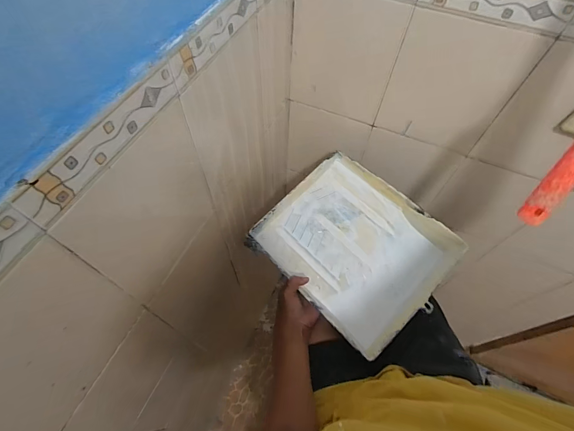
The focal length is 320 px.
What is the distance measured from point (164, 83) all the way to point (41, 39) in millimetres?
123

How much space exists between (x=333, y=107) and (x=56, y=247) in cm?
58.2

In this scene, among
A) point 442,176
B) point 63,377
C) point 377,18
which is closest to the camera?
point 63,377

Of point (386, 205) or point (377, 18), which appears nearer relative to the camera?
point (377, 18)

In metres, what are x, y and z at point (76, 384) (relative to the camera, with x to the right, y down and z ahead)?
(-0.259, 0.207, 0.395)

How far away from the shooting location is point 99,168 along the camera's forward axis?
296mm

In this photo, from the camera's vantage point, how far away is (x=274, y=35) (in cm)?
53.7

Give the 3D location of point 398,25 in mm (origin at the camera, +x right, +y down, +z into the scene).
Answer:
(181, -311, 517)

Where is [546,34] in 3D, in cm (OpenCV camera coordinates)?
(36.0, -25.2, 44.6)

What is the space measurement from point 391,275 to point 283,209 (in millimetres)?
267

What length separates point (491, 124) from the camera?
1.924 feet

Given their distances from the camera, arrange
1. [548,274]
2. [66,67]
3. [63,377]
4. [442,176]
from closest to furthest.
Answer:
1. [66,67]
2. [63,377]
3. [442,176]
4. [548,274]

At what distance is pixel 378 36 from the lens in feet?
1.79

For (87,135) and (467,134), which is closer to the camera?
(87,135)

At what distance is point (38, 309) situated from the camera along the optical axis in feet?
0.96

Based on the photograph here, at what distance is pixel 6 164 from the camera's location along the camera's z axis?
0.22 metres

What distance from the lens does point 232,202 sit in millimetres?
651

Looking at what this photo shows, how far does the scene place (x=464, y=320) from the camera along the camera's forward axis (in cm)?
99.4

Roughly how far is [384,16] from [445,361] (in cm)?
60.5

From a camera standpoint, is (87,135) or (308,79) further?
(308,79)

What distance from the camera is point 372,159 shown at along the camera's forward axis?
770 millimetres

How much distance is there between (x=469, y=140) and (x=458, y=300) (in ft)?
1.76

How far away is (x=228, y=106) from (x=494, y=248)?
790 millimetres
